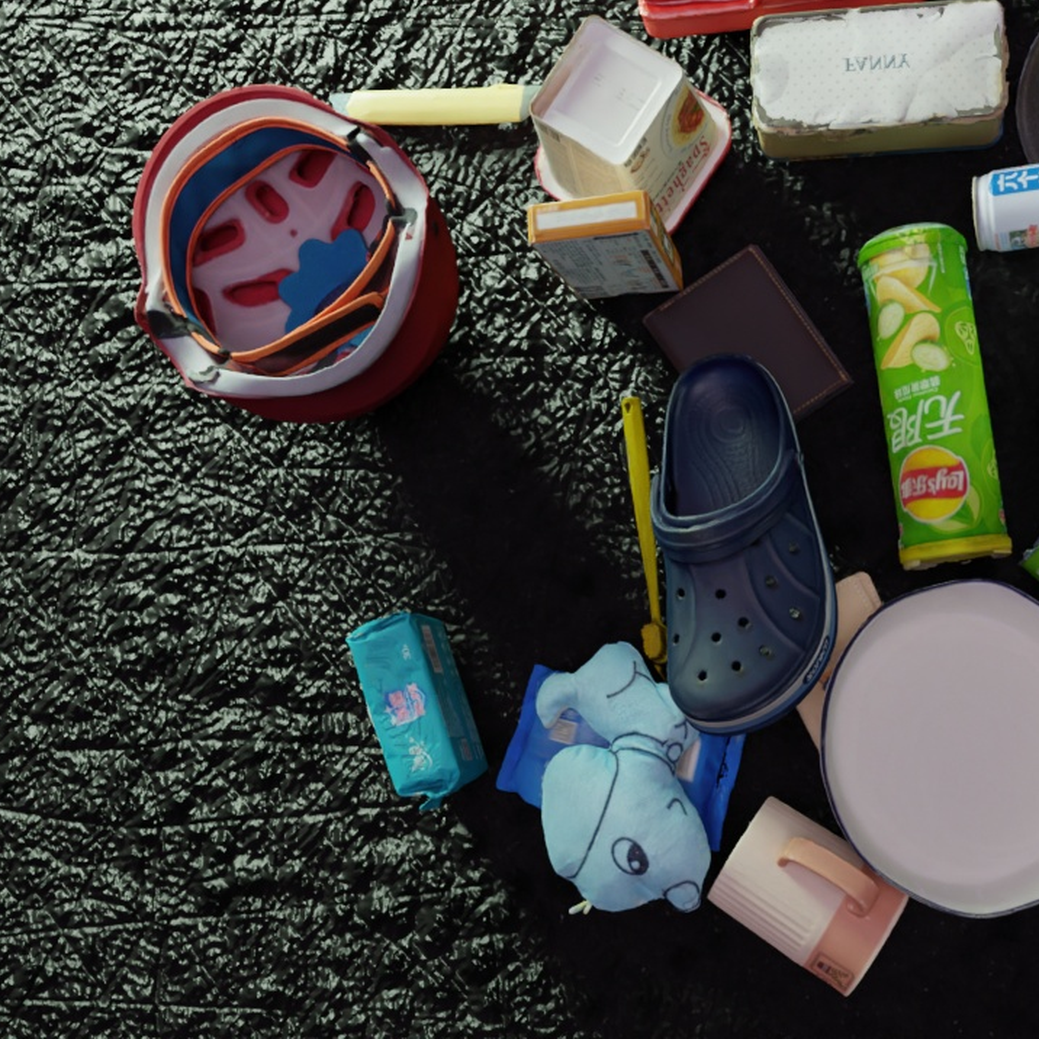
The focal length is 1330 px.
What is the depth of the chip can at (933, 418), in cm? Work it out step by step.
Opposite edges: (908, 223), (959, 561)
Real size across the view: about 22.2 cm
Size in pixels = sqrt((959 - 908)^2 + (561 - 223)^2) = 342 px
Depth = focal length * real size / size in pixels = 1330 * 22.2 / 342 = 86.3 cm
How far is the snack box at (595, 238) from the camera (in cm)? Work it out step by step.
Opposite edges: (530, 244), (675, 245)
Real size across the view: about 9.4 cm
Size in pixels = sqrt((675 - 530)^2 + (245 - 244)^2) = 145 px
Depth = focal length * real size / size in pixels = 1330 * 9.4 / 145 = 86.2 cm
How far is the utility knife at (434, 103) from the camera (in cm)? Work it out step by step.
Opposite edges: (334, 109), (531, 101)
Real size across the view: about 14.4 cm
Size in pixels = sqrt((531 - 334)^2 + (109 - 101)^2) = 197 px
Depth = focal length * real size / size in pixels = 1330 * 14.4 / 197 = 97.2 cm
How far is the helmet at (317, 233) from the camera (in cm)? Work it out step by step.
Opposite edges: (300, 90), (300, 423)
Real size across the view: about 22.8 cm
Size in pixels = 423 - 90 = 333 px
Depth = focal length * real size / size in pixels = 1330 * 22.8 / 333 = 91.1 cm
